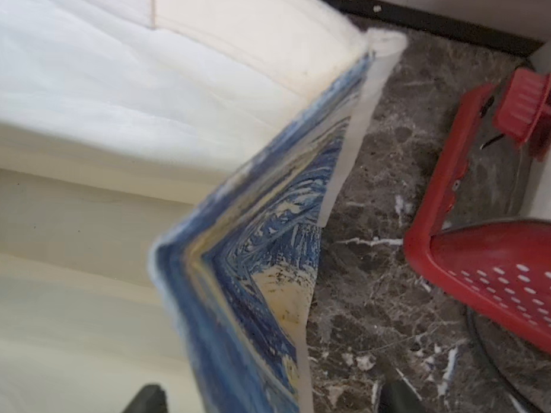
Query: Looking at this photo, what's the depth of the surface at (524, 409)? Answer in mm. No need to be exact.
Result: 352
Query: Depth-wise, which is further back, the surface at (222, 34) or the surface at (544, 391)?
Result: surface at (544, 391)
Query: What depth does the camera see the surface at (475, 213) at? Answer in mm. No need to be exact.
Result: 274
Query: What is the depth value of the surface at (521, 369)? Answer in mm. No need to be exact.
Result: 356
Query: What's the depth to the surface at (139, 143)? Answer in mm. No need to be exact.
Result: 240
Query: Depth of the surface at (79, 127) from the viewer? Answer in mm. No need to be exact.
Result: 238
